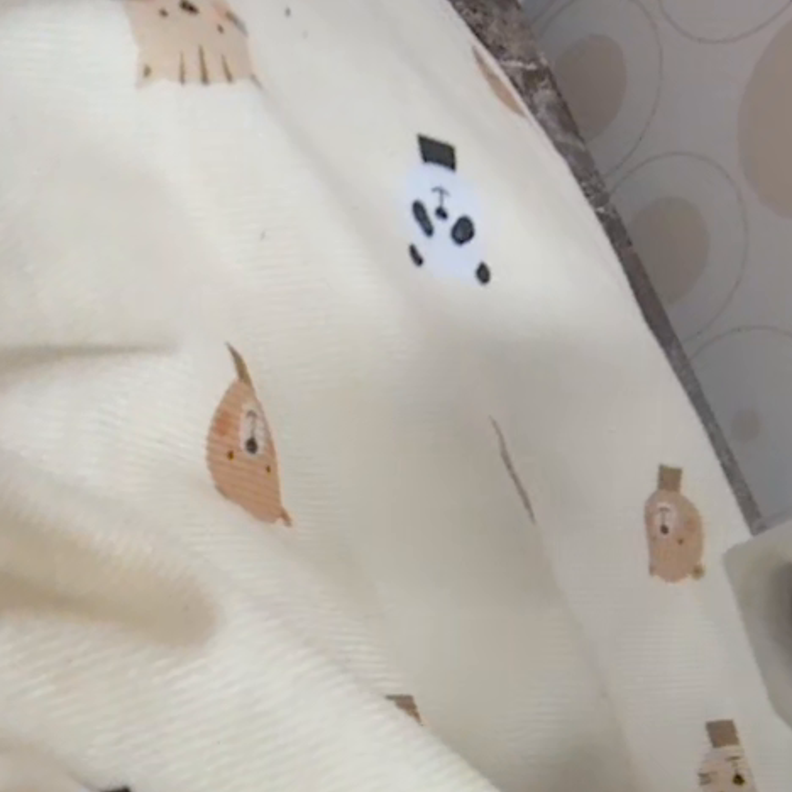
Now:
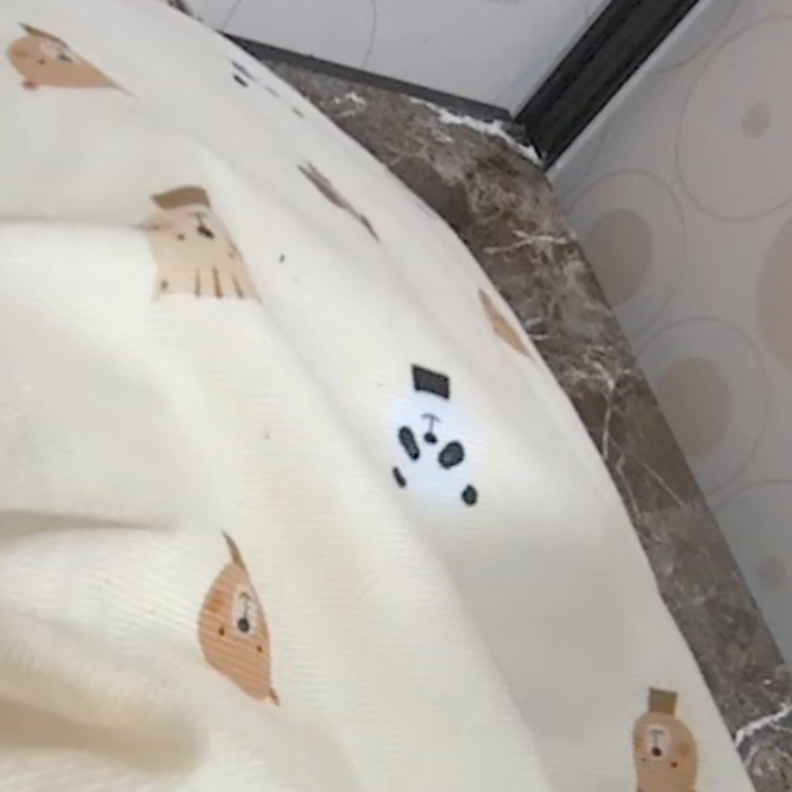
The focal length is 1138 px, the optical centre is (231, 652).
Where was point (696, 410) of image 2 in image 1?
[671, 253]
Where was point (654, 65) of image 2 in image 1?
out of view
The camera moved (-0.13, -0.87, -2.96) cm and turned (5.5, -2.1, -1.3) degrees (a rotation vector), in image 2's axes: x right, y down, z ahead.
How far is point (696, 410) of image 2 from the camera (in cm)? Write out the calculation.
In image 1: (671, 253)
Lens distortion: small, but non-square pixels can throw off triangulation
Depth by eye ≈ 71.8 cm
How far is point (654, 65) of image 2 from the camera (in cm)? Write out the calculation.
In image 1: out of view, so can't triangulate
Depth by eye ≈ 72.1 cm
